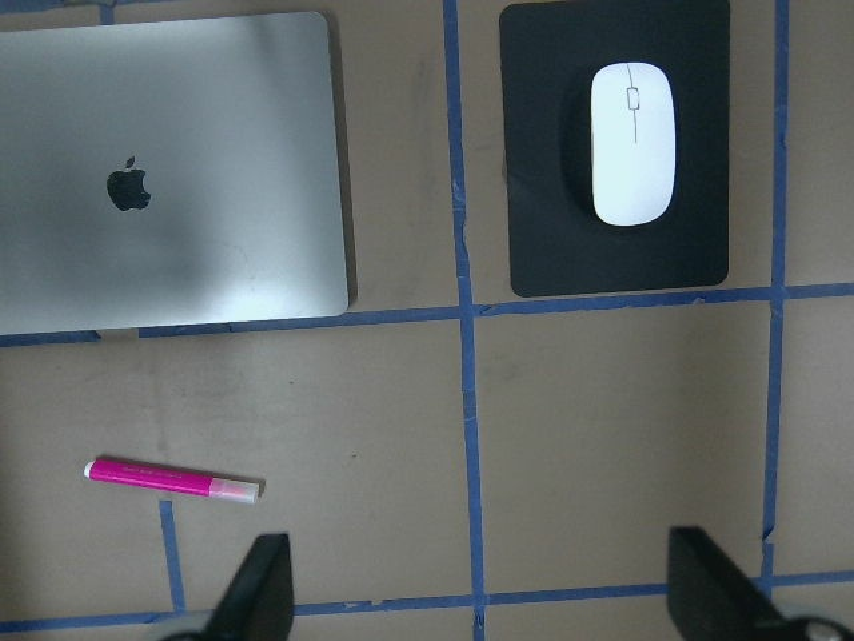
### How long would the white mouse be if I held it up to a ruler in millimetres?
110

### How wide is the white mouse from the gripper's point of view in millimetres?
58

